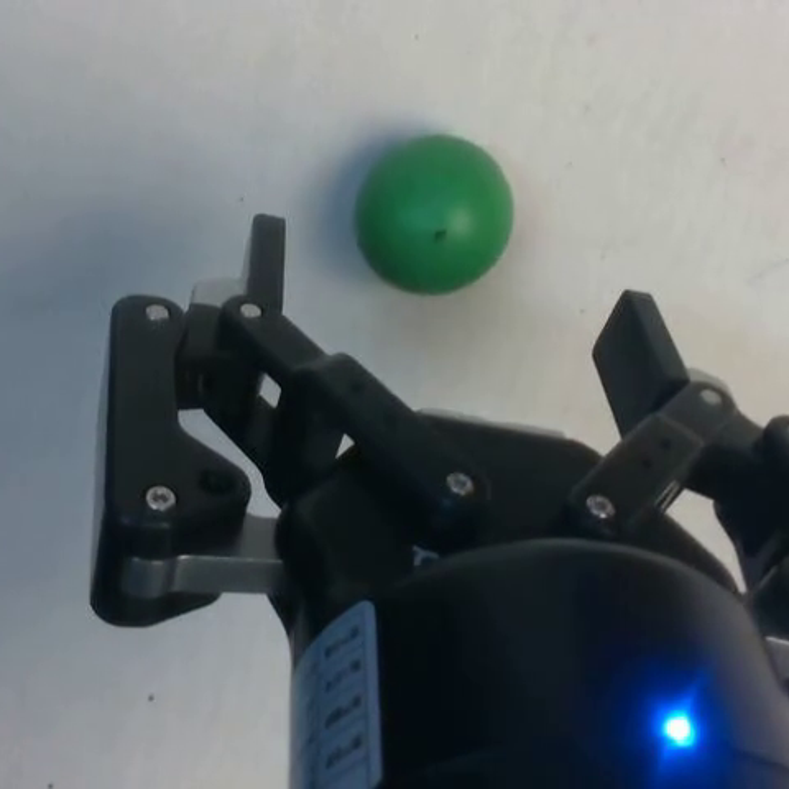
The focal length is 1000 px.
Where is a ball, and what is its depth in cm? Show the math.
Location: (433, 212)
Opposite edges: (355, 213), (513, 213)
Size in the image = 513 - 355 = 158 px
True size ≈ 4.2 cm
Distance from the camera = focal length × true size / size in the image = 1000 × 4.2 / 158 = 26.6 cm
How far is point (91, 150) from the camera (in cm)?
29.0
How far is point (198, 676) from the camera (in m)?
0.429
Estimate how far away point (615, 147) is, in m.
0.288
